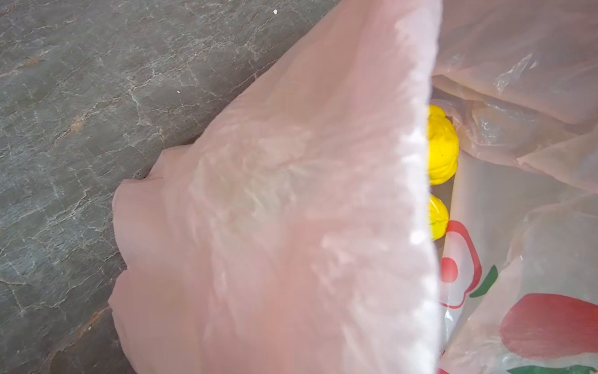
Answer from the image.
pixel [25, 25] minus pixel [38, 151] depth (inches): 2
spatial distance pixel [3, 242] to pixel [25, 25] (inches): 10
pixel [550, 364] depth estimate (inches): 7
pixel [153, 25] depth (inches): 13
